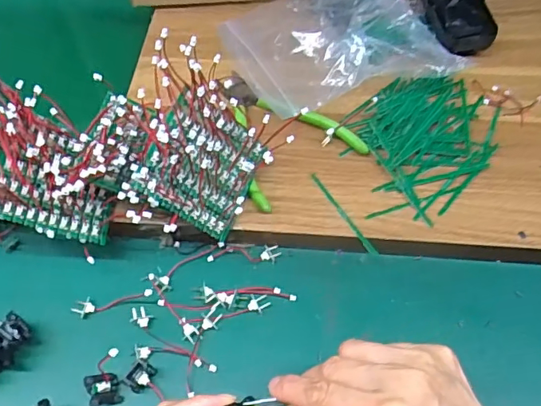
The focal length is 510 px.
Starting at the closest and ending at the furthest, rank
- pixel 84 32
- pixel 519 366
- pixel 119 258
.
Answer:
pixel 519 366 → pixel 119 258 → pixel 84 32

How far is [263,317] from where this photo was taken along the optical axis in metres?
0.381

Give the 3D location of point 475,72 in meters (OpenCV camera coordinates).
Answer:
(0.191, -0.121, 0.478)

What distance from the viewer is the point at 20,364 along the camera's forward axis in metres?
0.369

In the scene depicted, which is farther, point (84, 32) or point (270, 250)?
point (84, 32)

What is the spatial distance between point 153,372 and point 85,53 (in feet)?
2.446

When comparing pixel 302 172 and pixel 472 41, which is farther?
pixel 472 41

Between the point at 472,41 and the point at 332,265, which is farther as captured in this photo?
the point at 472,41

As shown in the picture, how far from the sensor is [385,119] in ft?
1.447

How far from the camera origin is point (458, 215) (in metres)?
0.394

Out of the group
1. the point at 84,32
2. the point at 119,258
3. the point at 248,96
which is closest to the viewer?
the point at 119,258

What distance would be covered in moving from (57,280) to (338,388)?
25.4 cm

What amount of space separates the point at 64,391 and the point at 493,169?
0.372 m

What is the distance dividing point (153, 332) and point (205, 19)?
321 millimetres

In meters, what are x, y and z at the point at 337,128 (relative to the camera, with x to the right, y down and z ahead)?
(0.057, -0.063, 0.432)

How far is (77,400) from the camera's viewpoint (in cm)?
35.7

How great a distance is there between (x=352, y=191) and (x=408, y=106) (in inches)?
3.98

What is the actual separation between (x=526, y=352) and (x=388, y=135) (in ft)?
0.658

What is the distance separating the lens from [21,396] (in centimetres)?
35.8

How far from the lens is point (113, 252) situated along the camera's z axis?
0.419 m

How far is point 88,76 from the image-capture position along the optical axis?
0.961m

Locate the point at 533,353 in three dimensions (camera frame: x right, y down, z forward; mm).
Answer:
(194, 111, 366)

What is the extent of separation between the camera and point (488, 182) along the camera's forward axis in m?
0.414
